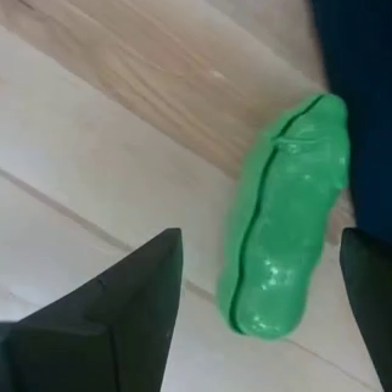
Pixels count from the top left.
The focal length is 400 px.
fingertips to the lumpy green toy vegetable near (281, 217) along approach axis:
0.5 inches
